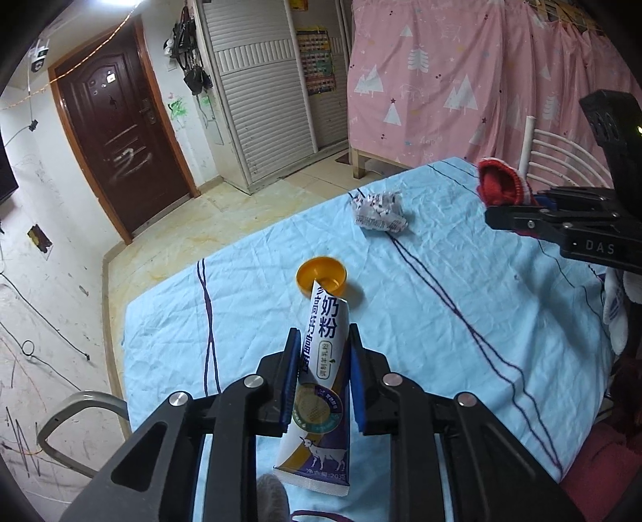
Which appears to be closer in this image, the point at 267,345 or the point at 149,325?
the point at 267,345

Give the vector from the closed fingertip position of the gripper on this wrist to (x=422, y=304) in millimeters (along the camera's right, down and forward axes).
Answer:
(84, -9, 64)

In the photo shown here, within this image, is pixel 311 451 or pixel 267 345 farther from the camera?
pixel 267 345

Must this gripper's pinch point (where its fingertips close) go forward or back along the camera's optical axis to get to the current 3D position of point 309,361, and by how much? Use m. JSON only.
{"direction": "back", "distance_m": 0.032}

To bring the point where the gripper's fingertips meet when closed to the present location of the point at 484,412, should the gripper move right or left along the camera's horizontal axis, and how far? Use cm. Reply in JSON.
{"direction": "right", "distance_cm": 4.9}

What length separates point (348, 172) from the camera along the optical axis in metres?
1.926

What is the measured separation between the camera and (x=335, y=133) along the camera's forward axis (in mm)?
2166

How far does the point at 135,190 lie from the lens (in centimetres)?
166.9

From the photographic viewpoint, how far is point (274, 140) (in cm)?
176.9

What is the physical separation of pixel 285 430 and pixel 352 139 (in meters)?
1.847

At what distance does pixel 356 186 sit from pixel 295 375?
182.8 centimetres

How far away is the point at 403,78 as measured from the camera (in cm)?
106.7

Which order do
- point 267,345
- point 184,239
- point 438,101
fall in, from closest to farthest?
point 267,345, point 438,101, point 184,239

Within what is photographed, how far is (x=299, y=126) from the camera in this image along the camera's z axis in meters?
1.841

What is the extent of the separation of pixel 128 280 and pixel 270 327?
1909 mm

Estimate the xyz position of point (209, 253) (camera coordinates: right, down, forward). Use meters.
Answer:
(-0.738, -0.131, 1.486)

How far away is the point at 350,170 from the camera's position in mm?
1945

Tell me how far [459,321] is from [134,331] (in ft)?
1.051

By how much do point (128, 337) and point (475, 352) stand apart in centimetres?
33.6

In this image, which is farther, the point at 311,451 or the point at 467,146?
the point at 467,146

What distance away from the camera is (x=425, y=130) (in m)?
1.180

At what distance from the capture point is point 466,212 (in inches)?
10.54

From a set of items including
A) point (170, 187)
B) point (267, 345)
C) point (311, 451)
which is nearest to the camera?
point (311, 451)

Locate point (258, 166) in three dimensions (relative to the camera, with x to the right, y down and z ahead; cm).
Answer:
(-51.8, -86.6, 181.8)

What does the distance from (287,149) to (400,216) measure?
77.79 inches

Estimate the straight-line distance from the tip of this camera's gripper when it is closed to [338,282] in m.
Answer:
0.080

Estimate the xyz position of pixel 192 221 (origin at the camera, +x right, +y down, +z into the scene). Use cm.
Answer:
(-107.0, -42.5, 179.7)
